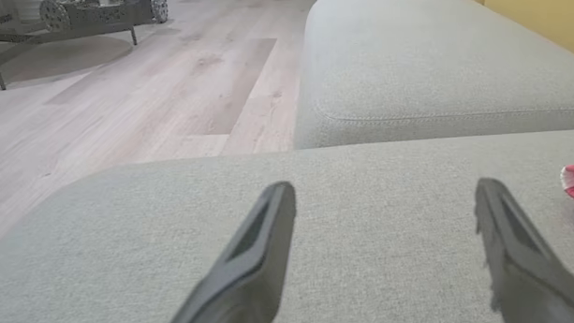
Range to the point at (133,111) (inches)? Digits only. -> 67.8
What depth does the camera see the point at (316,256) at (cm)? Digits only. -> 32.4
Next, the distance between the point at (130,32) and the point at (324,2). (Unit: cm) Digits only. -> 151.4
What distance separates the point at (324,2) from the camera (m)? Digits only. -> 1.445
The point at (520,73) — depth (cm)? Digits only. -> 69.0
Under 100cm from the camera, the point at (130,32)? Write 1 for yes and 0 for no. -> 0
